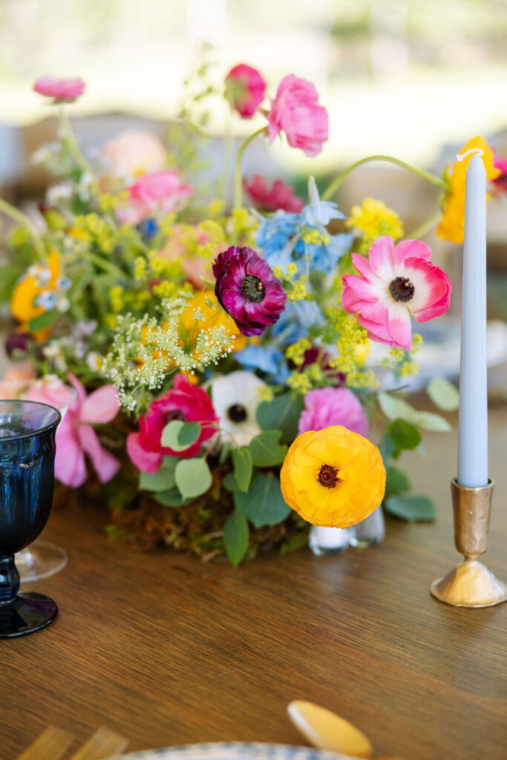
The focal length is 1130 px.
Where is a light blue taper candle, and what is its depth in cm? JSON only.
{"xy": [473, 334], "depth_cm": 79.2}
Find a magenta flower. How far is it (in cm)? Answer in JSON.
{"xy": [395, 290], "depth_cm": 79.3}
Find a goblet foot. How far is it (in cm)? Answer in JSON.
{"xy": [40, 561], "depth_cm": 89.8}
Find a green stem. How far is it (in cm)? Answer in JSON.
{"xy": [387, 159], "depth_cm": 87.4}
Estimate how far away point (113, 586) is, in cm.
85.9
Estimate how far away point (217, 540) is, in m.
0.91
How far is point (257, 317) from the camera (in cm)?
79.3
